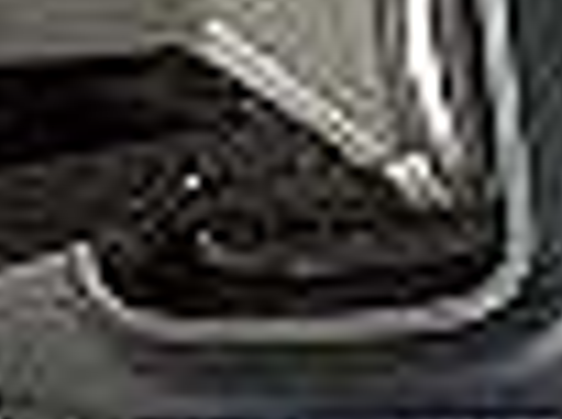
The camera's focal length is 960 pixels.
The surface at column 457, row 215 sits 439 mm from the camera.
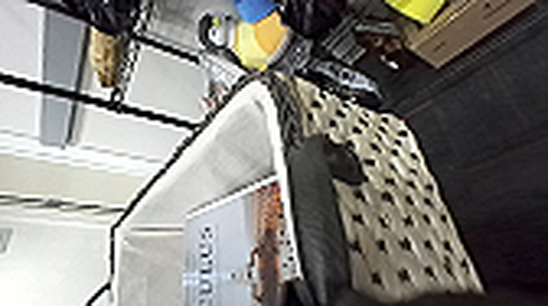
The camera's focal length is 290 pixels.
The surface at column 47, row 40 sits 1145 mm from the camera.
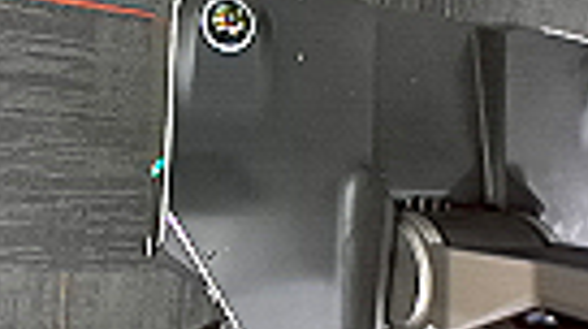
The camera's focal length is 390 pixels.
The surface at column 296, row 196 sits 418 mm from the camera.
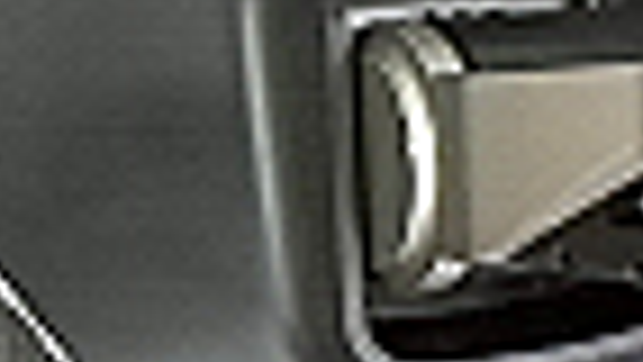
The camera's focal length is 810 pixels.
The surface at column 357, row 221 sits 385 mm from the camera.
